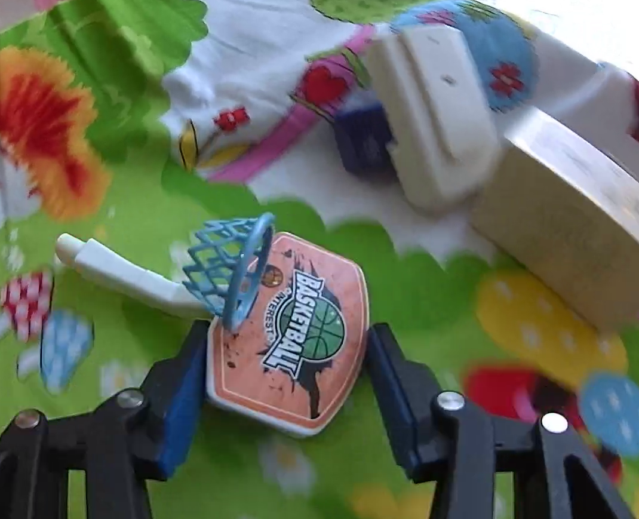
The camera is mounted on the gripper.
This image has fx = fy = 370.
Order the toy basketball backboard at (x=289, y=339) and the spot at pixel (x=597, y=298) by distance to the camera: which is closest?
The toy basketball backboard at (x=289, y=339), it seems.
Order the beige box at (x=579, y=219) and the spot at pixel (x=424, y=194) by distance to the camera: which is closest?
The beige box at (x=579, y=219), it seems.
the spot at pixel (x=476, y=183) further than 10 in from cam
no
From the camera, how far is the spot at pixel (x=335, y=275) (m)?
I'd say 0.121 m.
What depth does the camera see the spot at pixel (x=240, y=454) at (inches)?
Depth: 4.1 in.
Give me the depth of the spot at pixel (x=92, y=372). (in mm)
Maybe 112 mm.
